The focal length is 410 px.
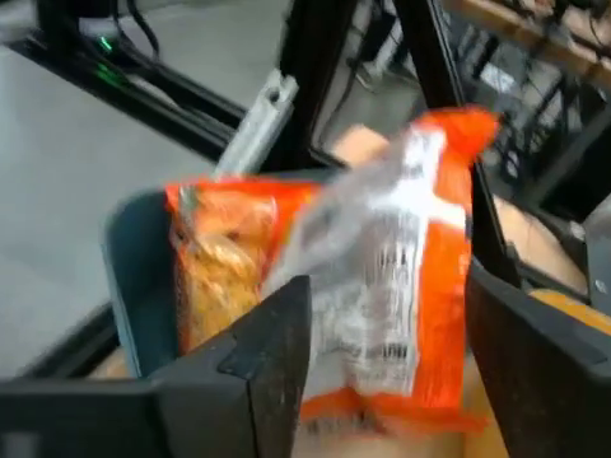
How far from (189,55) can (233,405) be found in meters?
2.339

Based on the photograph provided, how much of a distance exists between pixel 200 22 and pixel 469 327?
2.735 meters

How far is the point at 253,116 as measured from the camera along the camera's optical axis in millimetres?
303

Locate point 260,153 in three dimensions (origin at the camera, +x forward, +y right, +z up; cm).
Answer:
(30.6, -3.2, 5.5)

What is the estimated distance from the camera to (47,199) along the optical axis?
139.3 centimetres

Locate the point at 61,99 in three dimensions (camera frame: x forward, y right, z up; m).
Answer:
(1.758, -0.986, 0.525)

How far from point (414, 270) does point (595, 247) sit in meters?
0.428

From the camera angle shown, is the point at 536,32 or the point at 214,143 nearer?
the point at 214,143

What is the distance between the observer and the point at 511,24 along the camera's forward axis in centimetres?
107.5

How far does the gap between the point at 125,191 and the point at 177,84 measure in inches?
46.46

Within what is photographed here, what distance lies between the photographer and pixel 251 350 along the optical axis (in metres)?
0.067

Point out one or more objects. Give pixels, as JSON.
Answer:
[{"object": "orange packet", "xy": [399, 286]}]

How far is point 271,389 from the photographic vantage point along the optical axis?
2.74 inches

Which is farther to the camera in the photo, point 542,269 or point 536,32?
point 536,32

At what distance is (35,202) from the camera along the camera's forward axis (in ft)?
4.490

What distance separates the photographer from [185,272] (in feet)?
0.705

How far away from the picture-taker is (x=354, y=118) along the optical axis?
201.7cm

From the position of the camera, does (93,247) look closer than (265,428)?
No
